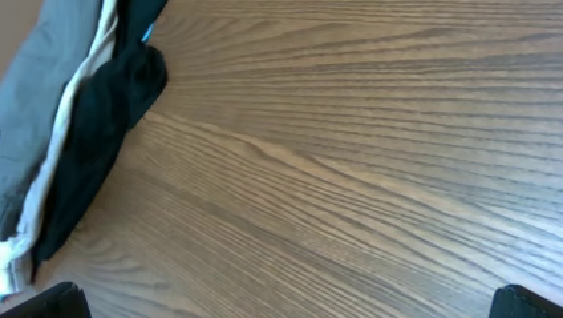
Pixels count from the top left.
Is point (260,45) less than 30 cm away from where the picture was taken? No.
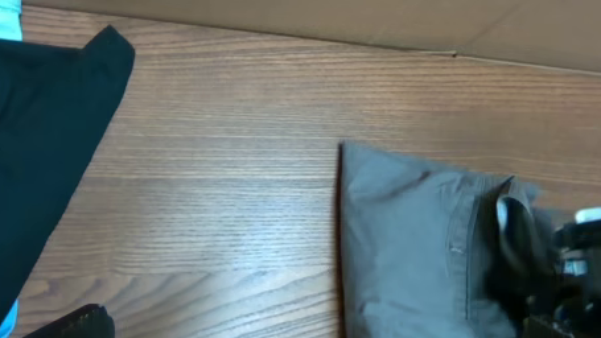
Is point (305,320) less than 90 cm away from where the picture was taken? Yes.
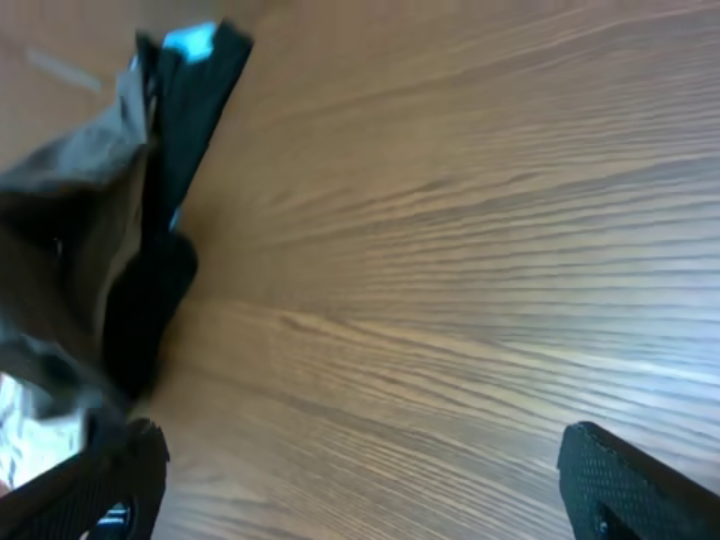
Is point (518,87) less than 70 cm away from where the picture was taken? Yes.
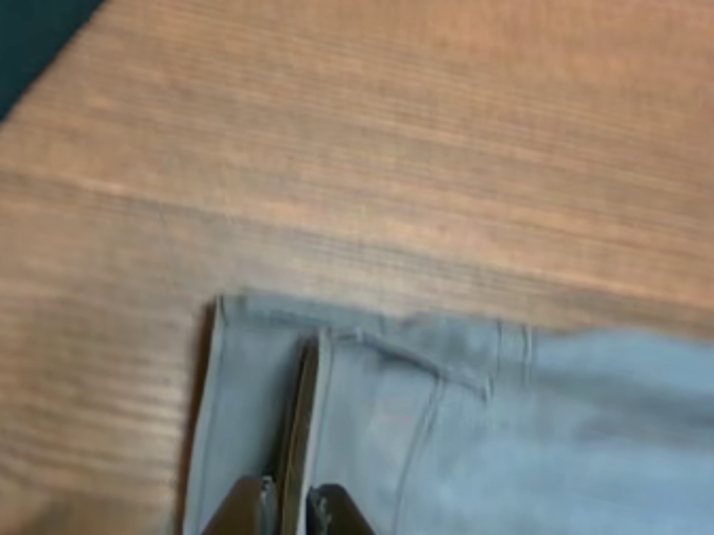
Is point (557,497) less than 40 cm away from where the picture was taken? Yes.
